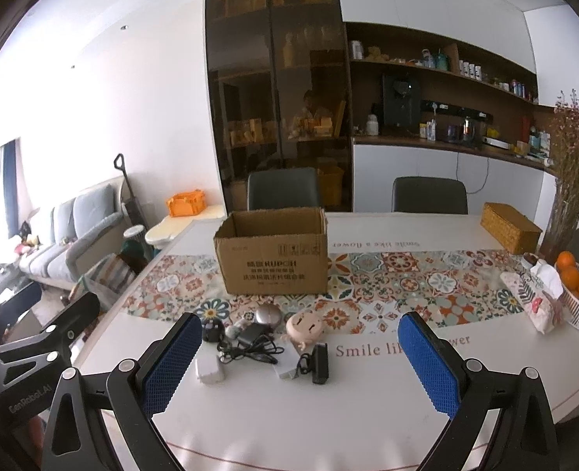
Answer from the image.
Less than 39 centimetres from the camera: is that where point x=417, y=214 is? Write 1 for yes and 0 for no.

0

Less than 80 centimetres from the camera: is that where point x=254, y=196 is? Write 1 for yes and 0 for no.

0

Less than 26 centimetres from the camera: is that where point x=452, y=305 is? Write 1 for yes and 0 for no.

0

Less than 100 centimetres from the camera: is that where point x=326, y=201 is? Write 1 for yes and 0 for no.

0

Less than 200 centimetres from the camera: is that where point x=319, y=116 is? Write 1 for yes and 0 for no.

1

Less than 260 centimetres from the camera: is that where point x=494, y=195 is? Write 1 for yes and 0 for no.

1

